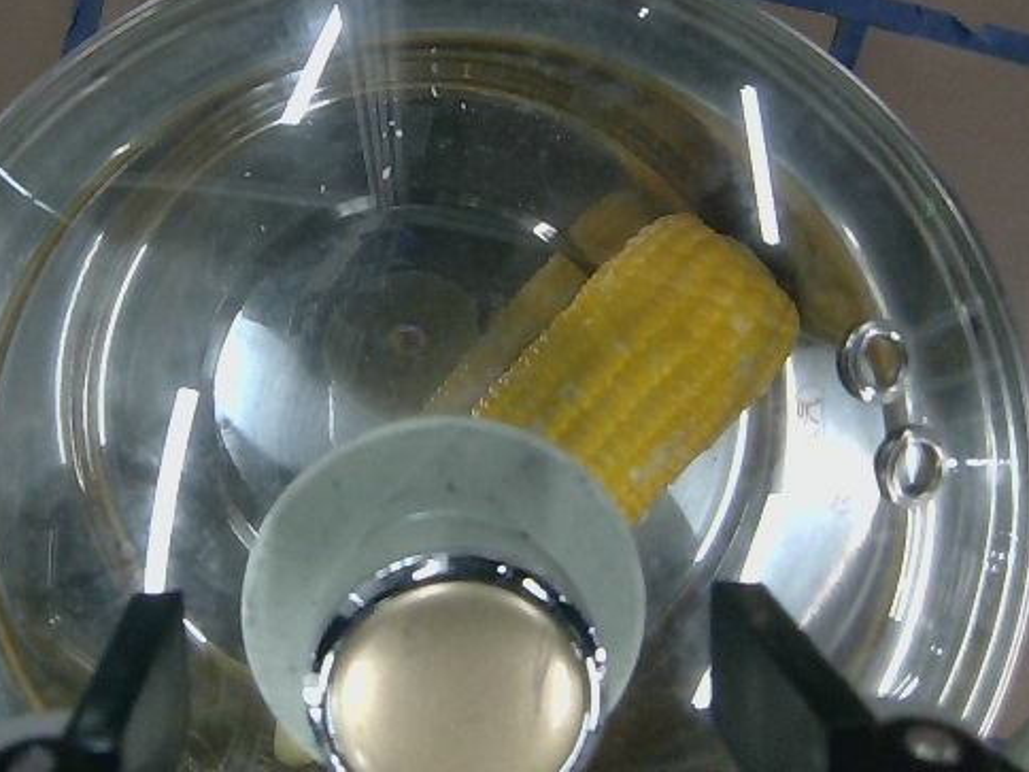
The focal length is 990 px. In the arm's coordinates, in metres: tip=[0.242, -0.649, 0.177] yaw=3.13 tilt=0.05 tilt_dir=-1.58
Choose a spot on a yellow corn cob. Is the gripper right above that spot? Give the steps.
Yellow corn cob: pixel (677, 366)
Going straight down, the gripper lands at: (442, 617)
Error right in the image: about 0.063 m
Error up in the image: about 0.026 m
Image right, in the arm's axes = (cos(yaw), sin(yaw)) = (cos(3.13), sin(3.13)) = (-1.000, 0.012)
Image up, in the arm's axes = (-sin(yaw), cos(yaw)) = (-0.012, -1.000)
Move = error right * image right + error up * image up = 0.063 * (-1.000, 0.012) + 0.026 * (-0.012, -1.000) = (-0.063, -0.025) m
Target = tip + move = (0.242, -0.649) + (-0.063, -0.025) = (0.179, -0.674) m
Distance to move = sqrt((-0.063)^2 + (-0.025)^2) = 0.068 m
Lined up (within 0.02 m)? 0.068 >= 0.02, so no
